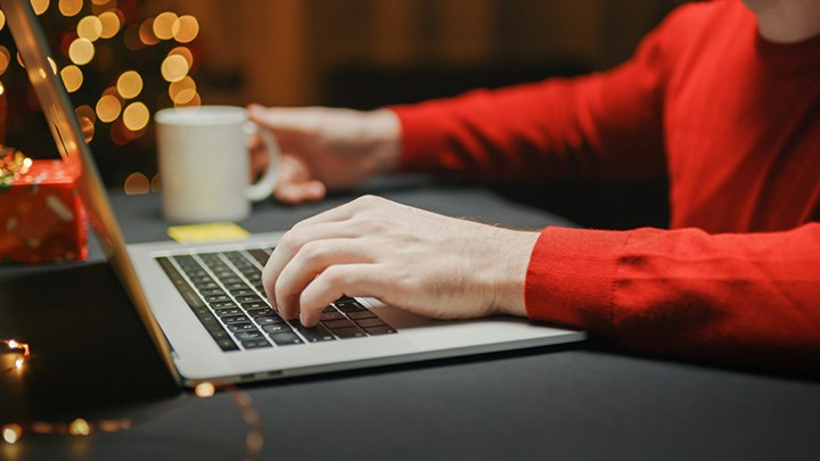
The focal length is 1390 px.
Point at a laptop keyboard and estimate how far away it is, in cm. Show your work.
Pixel: (249, 305)
Opposite edges: (156, 260), (393, 332)
Size in pixels = √((393 - 156)² + (332 - 260)²) = 248 px
Actual size ≈ 16.5 cm
Distance = focal length · actual size / size in pixels = 1390 · 16.5 / 248 = 92.5 cm
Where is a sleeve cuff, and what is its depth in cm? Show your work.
Pixel: (574, 277)
Opposite edges: (559, 322), (589, 230)
Size in pixels = √((589 - 559)² + (322 - 230)²) = 97 px
Actual size ≈ 6.3 cm
Distance = focal length · actual size / size in pixels = 1390 · 6.3 / 97 = 90.3 cm
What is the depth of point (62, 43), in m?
1.625
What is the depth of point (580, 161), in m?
1.466
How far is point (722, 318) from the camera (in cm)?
87.3
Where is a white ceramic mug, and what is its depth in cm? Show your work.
Pixel: (210, 163)
Opposite edges: (188, 107), (231, 220)
Size in pixels = √((231 - 188)² + (220 - 107)²) = 121 px
Actual size ≈ 10.5 cm
Distance = focal length · actual size / size in pixels = 1390 · 10.5 / 121 = 120.6 cm
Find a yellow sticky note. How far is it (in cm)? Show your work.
Pixel: (207, 232)
Opposite edges: (167, 233), (247, 231)
Size in pixels = √((247 - 167)² + (233 - 231)²) = 80 px
Actual size ≈ 6.7 cm
Distance = focal length · actual size / size in pixels = 1390 · 6.7 / 80 = 116.4 cm
